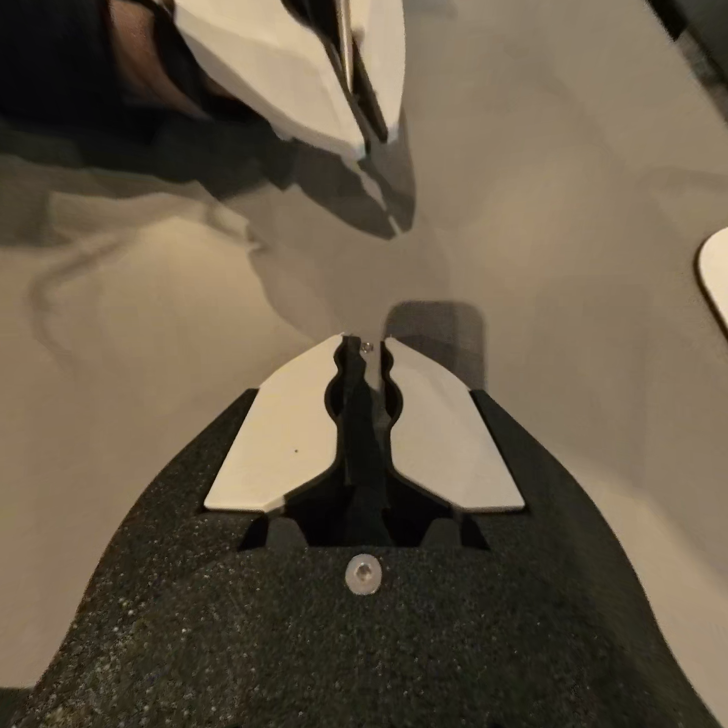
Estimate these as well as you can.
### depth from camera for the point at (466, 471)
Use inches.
2.7 inches

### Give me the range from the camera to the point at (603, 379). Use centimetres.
14.3 centimetres

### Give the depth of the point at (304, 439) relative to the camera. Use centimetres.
7.7 centimetres

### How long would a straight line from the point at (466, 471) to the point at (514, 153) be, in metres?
0.196 metres

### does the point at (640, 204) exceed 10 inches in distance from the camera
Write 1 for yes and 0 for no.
0

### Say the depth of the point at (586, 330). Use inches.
5.9 inches

